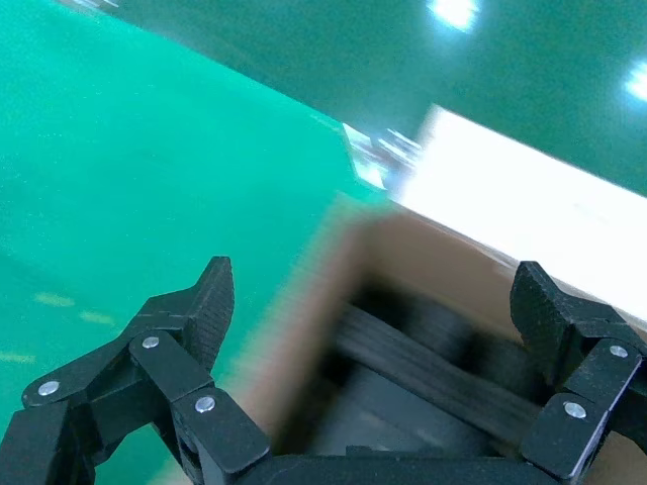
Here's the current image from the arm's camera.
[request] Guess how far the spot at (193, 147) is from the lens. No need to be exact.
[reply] 578 mm
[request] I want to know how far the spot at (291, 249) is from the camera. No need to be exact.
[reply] 527 mm
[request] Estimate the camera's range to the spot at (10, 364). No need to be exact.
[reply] 526 mm
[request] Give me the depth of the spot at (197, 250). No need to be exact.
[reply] 534 mm
